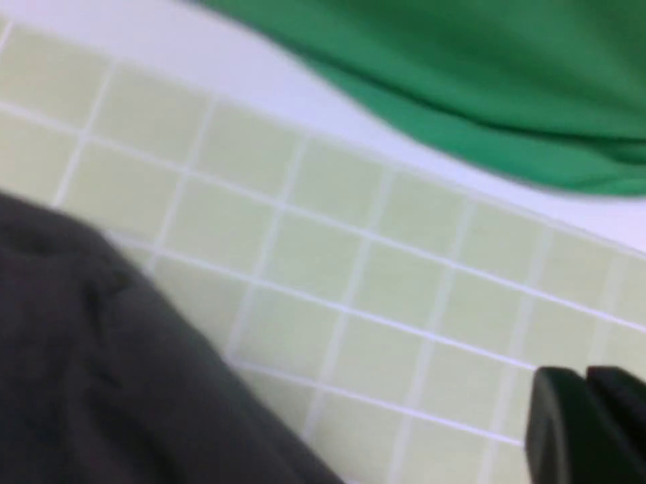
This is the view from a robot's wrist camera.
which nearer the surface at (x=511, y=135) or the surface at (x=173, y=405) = The surface at (x=173, y=405).
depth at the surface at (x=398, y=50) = 29.8 centimetres.
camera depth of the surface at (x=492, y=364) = 30.7 centimetres.
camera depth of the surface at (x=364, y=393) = 29.3 centimetres.
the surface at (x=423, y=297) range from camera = 30.4 centimetres.
